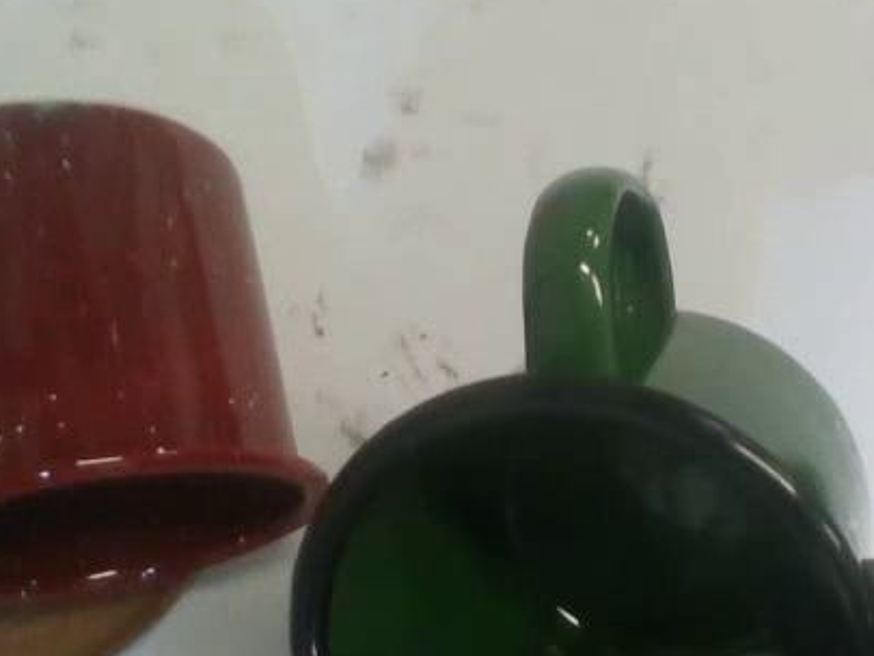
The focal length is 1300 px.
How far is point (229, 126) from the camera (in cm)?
40.7
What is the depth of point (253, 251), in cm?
32.8
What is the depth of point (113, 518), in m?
0.333
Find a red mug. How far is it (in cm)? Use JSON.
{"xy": [80, 316], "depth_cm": 26.5}
